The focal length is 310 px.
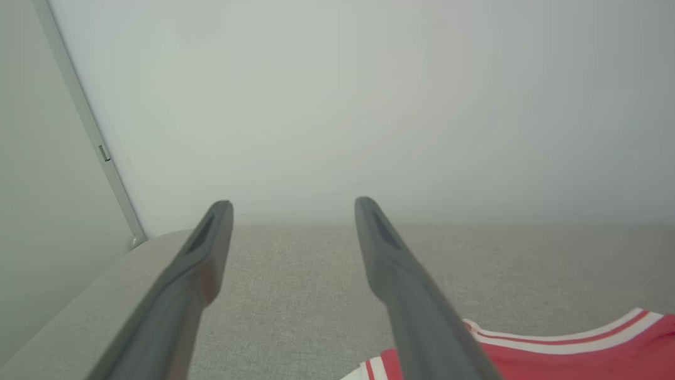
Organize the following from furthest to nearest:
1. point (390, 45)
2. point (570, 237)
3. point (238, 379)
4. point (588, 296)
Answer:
1. point (390, 45)
2. point (570, 237)
3. point (588, 296)
4. point (238, 379)

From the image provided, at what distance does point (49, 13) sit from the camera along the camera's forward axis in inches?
19.75

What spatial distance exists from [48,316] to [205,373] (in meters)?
0.477

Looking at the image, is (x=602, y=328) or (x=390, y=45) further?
(x=390, y=45)

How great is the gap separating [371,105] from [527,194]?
0.321 m

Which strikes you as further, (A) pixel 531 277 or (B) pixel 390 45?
(B) pixel 390 45

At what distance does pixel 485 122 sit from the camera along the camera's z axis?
52.6 cm

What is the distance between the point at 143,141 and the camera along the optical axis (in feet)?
2.029

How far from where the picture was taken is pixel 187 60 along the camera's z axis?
533 millimetres

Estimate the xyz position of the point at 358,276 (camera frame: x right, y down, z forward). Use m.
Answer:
(0.023, 0.096, 0.348)

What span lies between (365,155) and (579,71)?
1.143 feet

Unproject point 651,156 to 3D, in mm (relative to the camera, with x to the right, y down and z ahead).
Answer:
(514, -54, 520)

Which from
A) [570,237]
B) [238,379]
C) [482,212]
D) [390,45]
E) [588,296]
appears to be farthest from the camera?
[482,212]

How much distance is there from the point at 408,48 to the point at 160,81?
1.495 ft

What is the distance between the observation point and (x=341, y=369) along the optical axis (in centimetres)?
24.7

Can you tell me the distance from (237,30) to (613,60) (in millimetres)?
585

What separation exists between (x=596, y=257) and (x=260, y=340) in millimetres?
365

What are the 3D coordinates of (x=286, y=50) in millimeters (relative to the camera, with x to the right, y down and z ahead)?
(-86, -237, 508)

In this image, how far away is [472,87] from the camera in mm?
505

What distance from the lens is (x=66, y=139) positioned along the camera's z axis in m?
0.542

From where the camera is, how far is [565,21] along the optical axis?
45.3cm

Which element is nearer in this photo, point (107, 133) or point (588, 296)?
point (588, 296)

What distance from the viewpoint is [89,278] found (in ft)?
1.900
